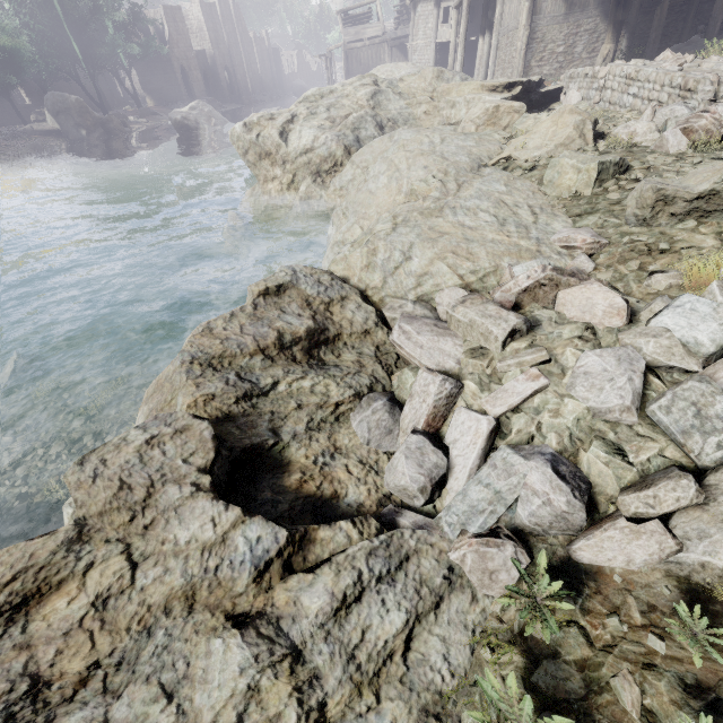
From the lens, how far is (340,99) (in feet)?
36.7

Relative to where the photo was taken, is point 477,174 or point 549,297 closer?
point 549,297

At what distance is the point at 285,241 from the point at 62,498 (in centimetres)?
792

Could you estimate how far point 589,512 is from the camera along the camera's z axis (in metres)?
2.21

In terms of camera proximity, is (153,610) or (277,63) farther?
(277,63)

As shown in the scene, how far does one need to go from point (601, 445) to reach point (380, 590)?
5.35 ft

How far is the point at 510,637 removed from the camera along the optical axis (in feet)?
6.58

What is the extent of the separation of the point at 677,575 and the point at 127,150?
127ft

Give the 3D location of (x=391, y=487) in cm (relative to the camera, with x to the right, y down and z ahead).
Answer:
(22, 93, 268)

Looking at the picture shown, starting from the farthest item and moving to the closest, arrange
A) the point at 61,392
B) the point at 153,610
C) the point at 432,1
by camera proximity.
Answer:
the point at 432,1 > the point at 61,392 > the point at 153,610

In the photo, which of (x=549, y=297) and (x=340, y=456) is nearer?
(x=340, y=456)

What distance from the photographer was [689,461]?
216cm

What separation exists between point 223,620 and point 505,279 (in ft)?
11.6

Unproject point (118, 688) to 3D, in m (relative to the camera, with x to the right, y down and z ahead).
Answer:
(-1.21, 1.63, 1.80)

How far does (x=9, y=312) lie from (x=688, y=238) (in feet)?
41.1

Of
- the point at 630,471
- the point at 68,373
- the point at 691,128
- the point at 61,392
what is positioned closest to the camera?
the point at 630,471

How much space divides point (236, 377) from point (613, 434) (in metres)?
2.83

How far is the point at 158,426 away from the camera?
2.47 metres

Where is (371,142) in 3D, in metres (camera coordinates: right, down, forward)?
(0.25, -5.58, 9.23)

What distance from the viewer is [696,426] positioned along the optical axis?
2.01m

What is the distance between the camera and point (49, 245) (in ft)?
42.7

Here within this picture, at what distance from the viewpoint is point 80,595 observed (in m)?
1.95

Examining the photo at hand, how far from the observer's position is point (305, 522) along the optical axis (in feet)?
8.32
